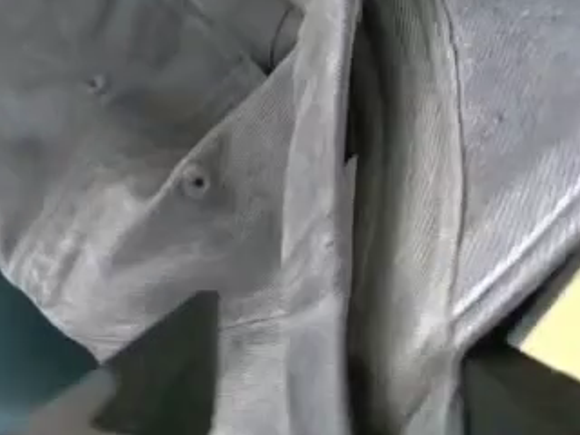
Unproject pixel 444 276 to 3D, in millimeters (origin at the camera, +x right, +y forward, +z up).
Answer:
(23, 90, -9)

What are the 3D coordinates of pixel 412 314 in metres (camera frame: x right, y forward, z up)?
(0.020, 0.095, -0.016)

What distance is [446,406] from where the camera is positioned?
3.34 inches

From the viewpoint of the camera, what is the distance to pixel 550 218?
0.09 m

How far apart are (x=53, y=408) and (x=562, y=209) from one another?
7.3 centimetres

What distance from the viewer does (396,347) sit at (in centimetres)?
9.4

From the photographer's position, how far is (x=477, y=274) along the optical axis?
88mm

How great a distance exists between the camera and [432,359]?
0.09 m

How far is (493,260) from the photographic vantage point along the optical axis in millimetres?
88

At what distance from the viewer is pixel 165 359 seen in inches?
2.97

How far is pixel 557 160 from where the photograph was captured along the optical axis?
90 mm

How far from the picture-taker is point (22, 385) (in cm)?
19.0

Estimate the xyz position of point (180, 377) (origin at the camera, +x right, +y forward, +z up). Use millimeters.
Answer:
(-13, 71, -20)
